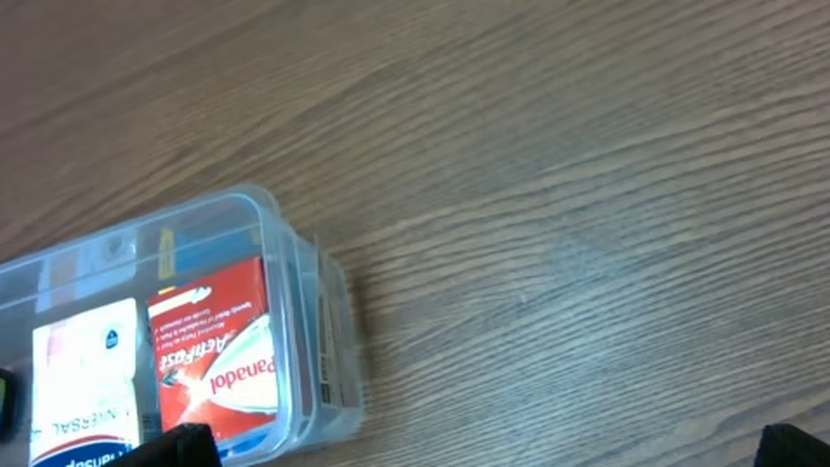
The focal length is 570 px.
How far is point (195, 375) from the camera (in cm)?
29.1
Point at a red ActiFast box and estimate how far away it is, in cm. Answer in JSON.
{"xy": [210, 320], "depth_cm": 29.9}
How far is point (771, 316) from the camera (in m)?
0.296
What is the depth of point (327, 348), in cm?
29.4
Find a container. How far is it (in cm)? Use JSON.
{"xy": [157, 252], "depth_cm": 32.6}
